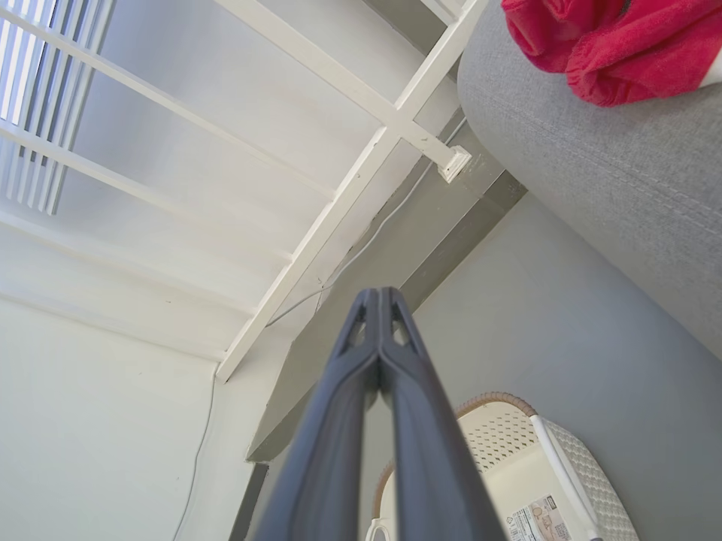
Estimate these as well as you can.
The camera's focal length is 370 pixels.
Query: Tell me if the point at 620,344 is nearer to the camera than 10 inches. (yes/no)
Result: no
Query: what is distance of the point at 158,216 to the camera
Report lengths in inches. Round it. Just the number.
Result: 38
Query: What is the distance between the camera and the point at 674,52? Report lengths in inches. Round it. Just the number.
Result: 6
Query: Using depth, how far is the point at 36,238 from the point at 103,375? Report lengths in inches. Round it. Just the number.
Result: 14
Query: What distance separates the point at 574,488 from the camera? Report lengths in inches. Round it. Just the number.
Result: 12
